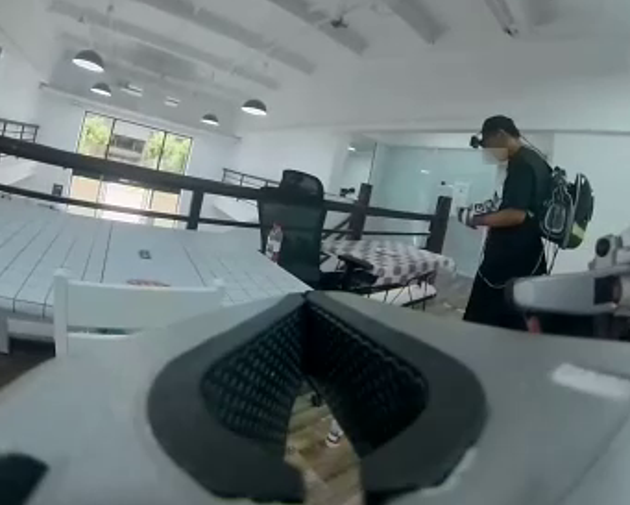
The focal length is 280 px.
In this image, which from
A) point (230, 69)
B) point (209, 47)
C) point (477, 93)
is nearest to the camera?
point (477, 93)

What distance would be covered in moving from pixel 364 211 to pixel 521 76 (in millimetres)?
2568

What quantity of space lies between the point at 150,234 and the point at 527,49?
4160 millimetres

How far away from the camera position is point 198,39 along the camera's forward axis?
403.0 cm

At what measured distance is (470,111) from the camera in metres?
2.966

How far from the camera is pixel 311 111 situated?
4.935m

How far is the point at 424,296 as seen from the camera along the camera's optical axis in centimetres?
333.8

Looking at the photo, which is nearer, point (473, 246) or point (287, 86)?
point (473, 246)

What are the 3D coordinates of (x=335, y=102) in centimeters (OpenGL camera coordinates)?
(40.8, 267.8, -455.5)

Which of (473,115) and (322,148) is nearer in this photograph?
(473,115)

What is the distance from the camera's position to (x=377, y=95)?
3932 mm

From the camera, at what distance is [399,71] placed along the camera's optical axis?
3.621 m

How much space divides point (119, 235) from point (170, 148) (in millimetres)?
5238

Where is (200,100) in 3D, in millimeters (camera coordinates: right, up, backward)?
(-2688, 3385, -5454)

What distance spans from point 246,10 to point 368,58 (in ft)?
7.460

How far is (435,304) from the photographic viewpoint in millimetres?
3374

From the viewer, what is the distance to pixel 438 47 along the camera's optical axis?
3.101 meters

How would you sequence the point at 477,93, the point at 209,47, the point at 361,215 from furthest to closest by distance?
the point at 209,47 > the point at 477,93 > the point at 361,215

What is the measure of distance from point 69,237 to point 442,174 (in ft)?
17.218

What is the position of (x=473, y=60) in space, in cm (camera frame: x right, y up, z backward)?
(217.6, 234.5, -280.9)

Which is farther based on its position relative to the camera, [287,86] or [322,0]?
[287,86]

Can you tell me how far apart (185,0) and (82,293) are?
16.574 feet

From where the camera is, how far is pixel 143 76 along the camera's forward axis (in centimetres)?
468.4
